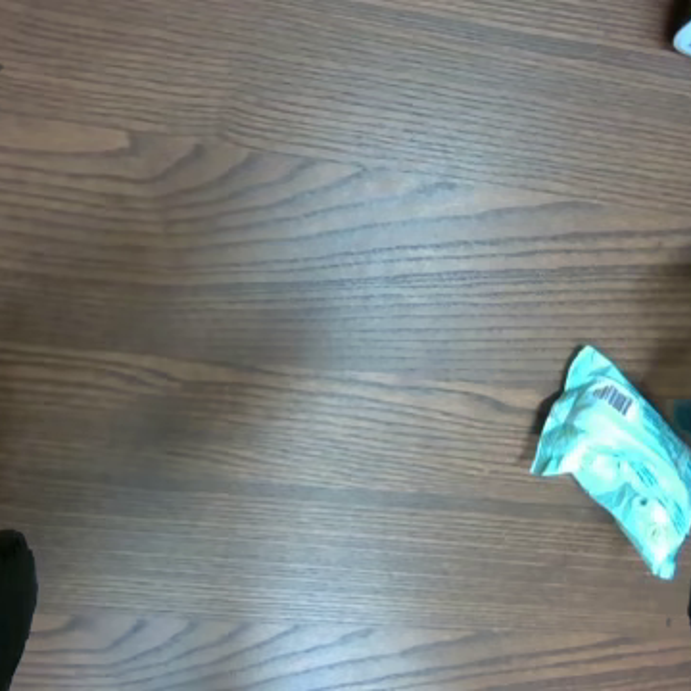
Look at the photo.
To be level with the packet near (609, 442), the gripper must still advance 24.1 centimetres.
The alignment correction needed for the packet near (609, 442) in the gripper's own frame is 15.3 centimetres to the right and 14.4 centimetres down.
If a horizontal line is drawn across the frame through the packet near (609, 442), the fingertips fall below it.
